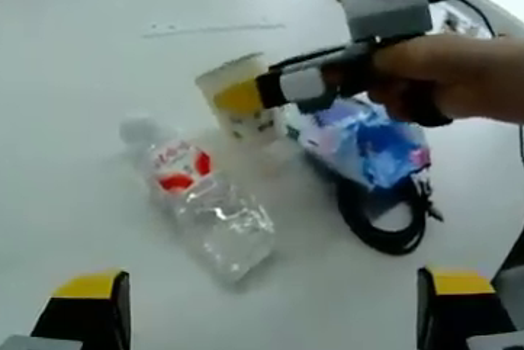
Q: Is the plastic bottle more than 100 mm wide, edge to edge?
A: No
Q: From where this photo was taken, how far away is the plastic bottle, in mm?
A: 222
